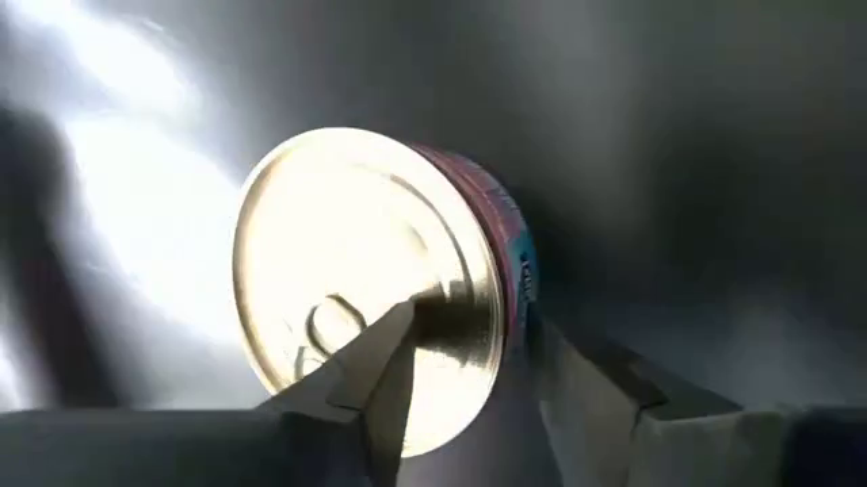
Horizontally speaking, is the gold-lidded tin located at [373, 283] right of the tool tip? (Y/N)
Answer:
N
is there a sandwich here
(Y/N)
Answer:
N
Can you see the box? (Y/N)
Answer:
N
